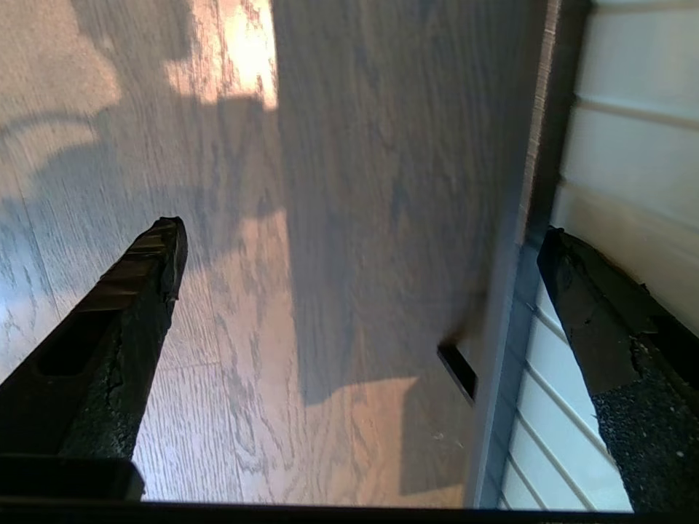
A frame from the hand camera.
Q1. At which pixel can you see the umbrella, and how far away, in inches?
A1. not in this picture

